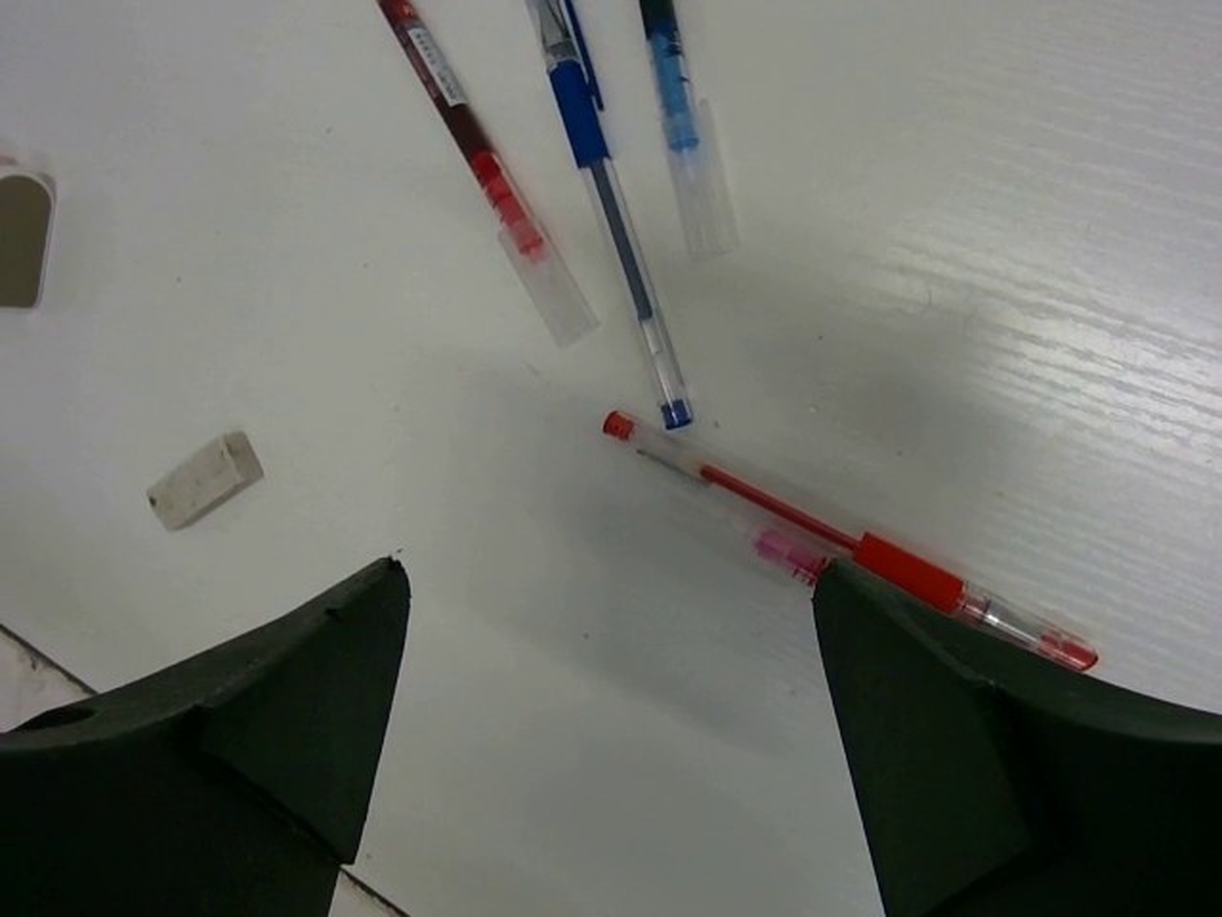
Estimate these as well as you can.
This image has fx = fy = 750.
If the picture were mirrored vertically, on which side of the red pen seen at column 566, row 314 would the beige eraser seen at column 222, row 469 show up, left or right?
left
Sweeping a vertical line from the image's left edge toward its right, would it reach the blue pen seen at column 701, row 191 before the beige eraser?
no
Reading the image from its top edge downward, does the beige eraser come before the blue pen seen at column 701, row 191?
no
